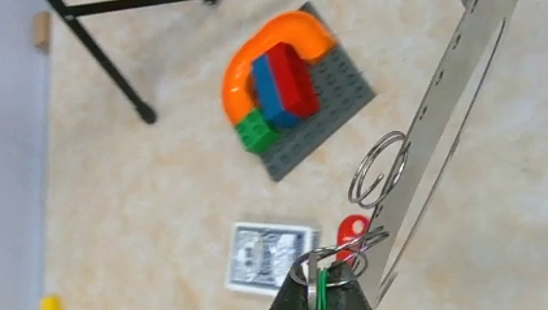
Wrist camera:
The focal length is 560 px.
> What's the depth of the surface at (217, 236) in this frame?
57.8 centimetres
> I want to know how far the surface at (91, 155) is from the surface at (547, 232).
55.3 centimetres
> Could you figure out which of the surface at (217, 302) and the surface at (29, 195) is farther away?
the surface at (29, 195)
> Estimate how far from the lens the surface at (547, 232) is.
39.0 centimetres
> What's the camera's distance to the surface at (162, 62)?
68.6 centimetres
> Compute the norm of the vector from the surface at (539, 223) to the surface at (217, 302).
31.7 centimetres
> Find the distance between the surface at (539, 223) and the camera.
39.5 centimetres
> Guess how far the surface at (91, 155) is from the lens.
73.5 centimetres
